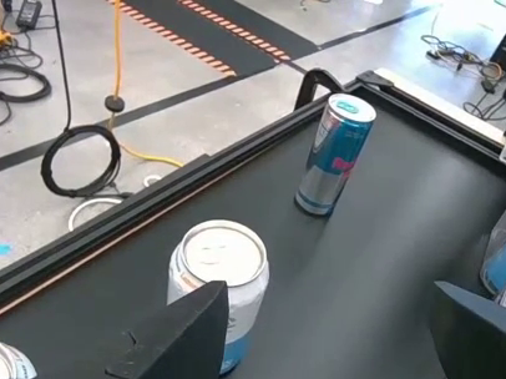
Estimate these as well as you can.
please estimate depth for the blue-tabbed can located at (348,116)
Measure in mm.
411 millimetres.
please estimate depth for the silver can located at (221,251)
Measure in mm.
261 millimetres.
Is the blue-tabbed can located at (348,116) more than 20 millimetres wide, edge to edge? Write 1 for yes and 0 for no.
1
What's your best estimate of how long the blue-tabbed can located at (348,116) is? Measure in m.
0.144 metres.
